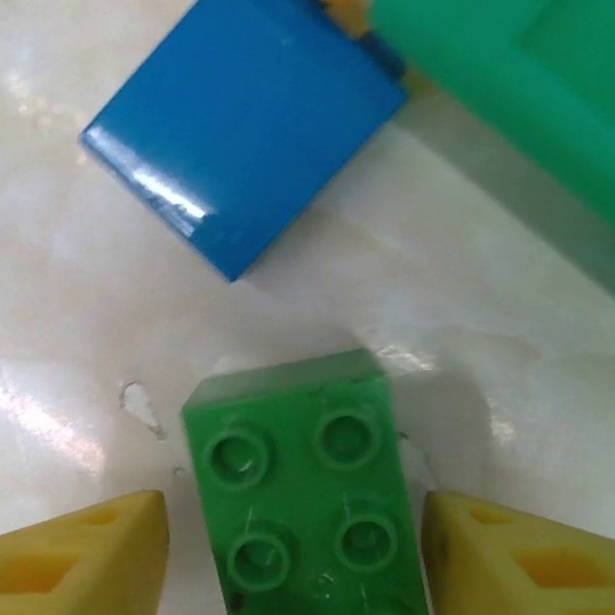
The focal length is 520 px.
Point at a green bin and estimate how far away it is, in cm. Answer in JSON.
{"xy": [582, 119], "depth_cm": 5.5}
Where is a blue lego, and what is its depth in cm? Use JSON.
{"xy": [246, 132], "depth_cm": 7.6}
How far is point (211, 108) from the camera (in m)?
0.075
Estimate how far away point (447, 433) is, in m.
0.097
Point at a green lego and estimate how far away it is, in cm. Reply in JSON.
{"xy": [299, 507], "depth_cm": 7.7}
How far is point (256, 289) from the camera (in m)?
0.094
